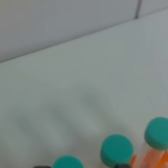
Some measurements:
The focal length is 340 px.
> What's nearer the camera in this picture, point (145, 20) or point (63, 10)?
point (63, 10)
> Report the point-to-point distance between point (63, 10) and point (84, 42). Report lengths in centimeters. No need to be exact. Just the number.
7
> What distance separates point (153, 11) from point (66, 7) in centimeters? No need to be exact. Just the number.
15
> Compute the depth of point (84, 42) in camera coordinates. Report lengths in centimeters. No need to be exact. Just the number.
45
